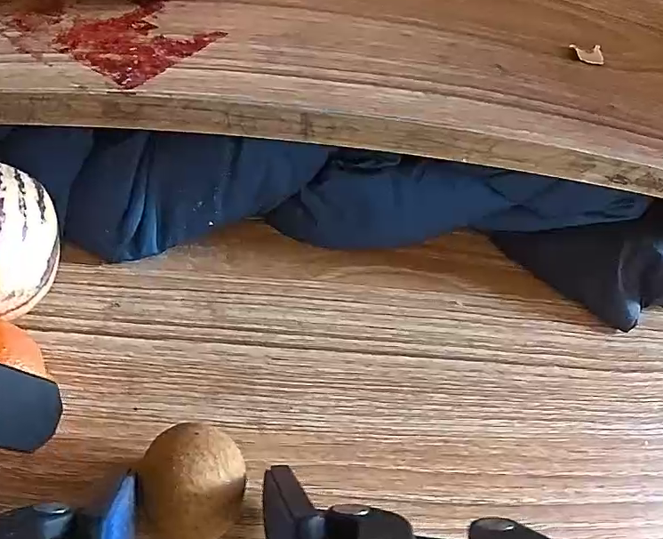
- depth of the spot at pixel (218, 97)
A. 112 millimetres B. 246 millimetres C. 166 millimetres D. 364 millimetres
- C.
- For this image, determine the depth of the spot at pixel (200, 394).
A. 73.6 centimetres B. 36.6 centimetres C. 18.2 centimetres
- C.
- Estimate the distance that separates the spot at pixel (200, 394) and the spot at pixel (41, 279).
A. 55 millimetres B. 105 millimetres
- A.
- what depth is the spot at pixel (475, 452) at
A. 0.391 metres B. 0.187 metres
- B.
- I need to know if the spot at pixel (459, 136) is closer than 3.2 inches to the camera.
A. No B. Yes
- A.
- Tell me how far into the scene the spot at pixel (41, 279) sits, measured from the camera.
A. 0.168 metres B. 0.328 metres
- A.
